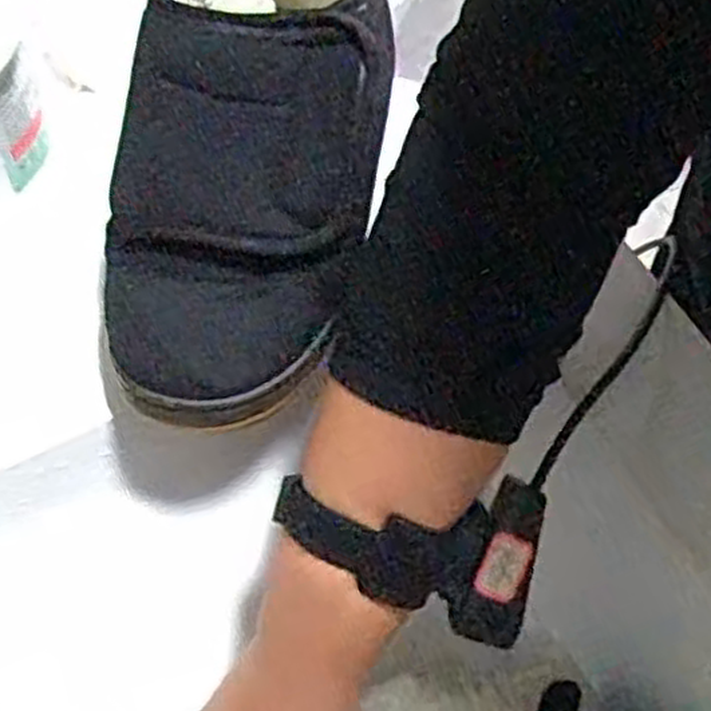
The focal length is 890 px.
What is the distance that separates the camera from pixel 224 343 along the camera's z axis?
393 millimetres

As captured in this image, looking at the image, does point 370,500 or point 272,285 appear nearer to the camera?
point 370,500

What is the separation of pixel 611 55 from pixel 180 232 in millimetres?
194

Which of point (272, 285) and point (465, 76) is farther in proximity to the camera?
point (272, 285)

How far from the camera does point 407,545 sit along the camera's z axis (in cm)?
36.6

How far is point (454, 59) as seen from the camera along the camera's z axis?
0.345 metres

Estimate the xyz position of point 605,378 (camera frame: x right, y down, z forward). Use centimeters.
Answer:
(11.5, 1.0, 41.6)

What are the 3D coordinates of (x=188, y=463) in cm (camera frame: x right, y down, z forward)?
(-8.6, 5.6, 46.0)

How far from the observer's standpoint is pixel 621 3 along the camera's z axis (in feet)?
1.118

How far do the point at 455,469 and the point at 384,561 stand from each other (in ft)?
0.155

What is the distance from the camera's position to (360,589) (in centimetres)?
36.4

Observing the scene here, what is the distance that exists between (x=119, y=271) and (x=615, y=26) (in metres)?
0.232

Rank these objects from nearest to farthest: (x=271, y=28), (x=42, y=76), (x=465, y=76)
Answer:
(x=465, y=76)
(x=271, y=28)
(x=42, y=76)

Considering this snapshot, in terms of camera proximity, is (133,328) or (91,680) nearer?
(133,328)

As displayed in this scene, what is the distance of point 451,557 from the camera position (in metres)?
0.374

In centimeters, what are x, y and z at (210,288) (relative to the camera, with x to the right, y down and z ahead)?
(-6.4, -3.0, 39.3)

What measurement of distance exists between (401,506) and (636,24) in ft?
0.691

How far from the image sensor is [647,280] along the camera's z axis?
411 mm

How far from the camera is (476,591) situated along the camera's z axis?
386 millimetres

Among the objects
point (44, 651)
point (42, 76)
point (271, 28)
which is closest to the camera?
point (271, 28)

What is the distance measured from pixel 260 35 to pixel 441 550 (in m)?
0.235

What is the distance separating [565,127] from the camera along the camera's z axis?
1.231ft

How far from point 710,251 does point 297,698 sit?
26.5cm
